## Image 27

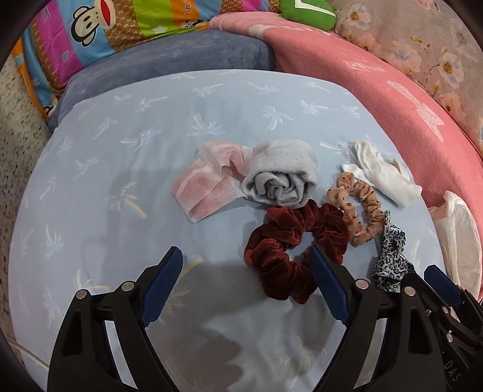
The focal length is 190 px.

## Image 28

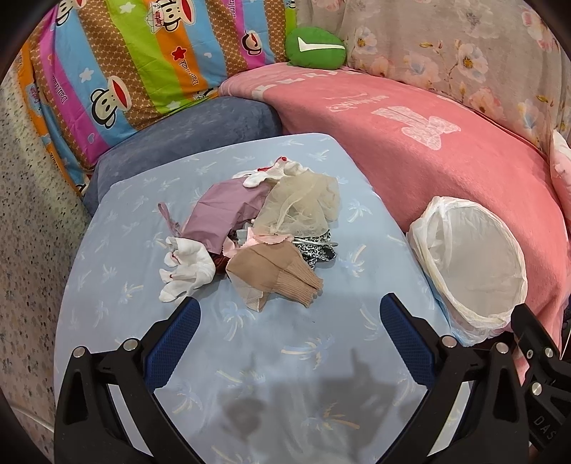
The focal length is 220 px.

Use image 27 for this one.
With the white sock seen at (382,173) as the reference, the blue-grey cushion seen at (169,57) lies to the left in the picture.
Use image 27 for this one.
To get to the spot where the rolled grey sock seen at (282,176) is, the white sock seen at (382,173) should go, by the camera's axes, 13.2 cm left, 1.3 cm down and 4.6 cm back.
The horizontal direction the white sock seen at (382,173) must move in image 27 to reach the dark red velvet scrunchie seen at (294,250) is left.
